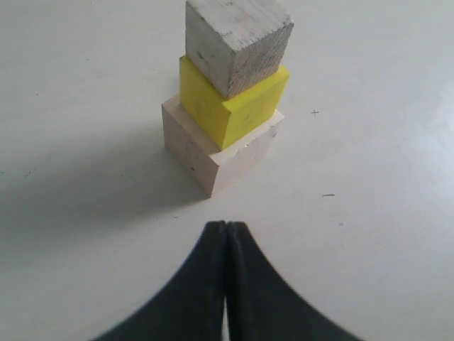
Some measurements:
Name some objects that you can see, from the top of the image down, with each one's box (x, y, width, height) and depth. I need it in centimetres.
1. gray wooden block: [186, 0, 108, 98], 20.1 cm
2. yellow block: [179, 56, 110, 94], 25.2 cm
3. light pink wooden block: [162, 95, 122, 102], 29.7 cm

